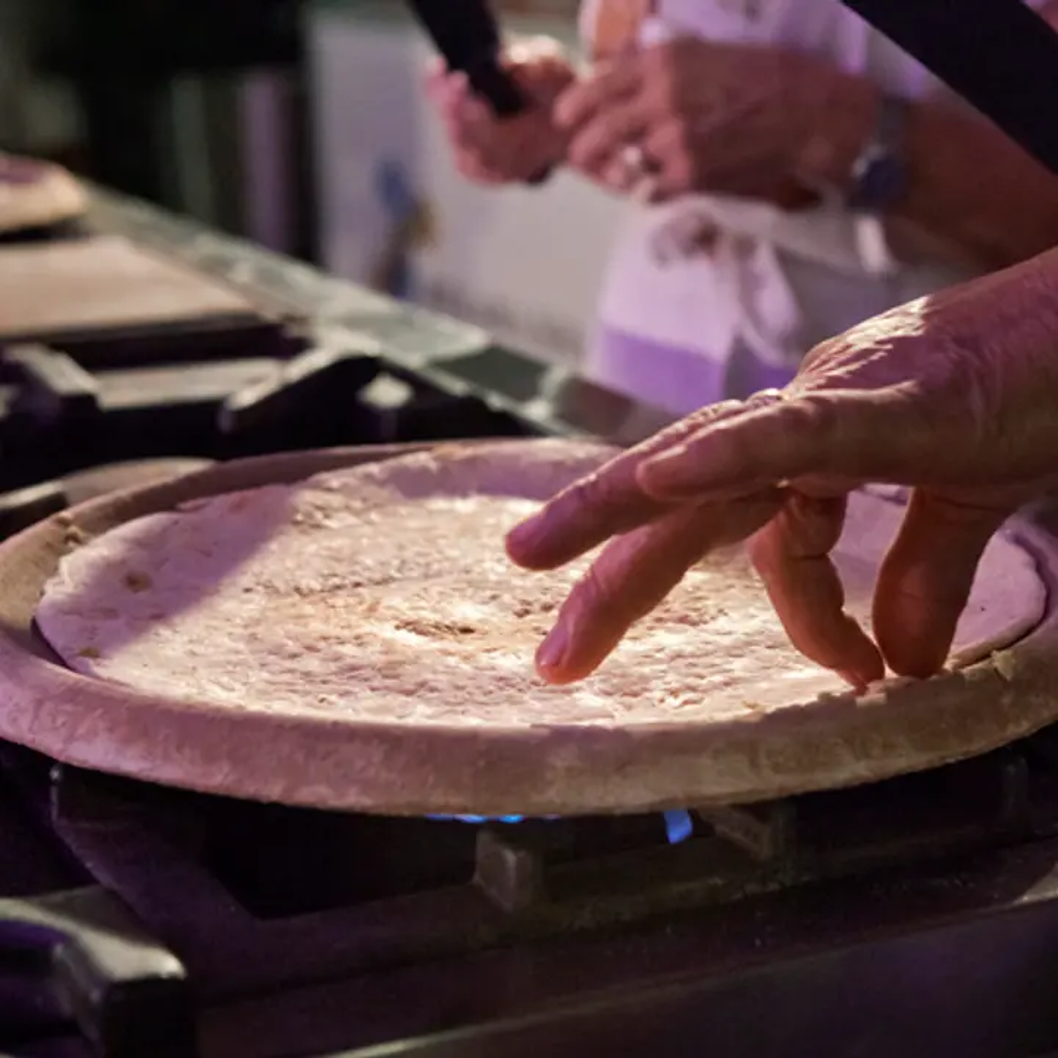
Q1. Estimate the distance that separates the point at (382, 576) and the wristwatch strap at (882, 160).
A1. around 0.43 m

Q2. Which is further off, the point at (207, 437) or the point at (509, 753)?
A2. the point at (207, 437)

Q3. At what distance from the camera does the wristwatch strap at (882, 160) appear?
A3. around 1.16 m

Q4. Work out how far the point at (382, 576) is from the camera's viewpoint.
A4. around 0.84 m

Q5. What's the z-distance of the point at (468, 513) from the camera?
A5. around 0.90 m

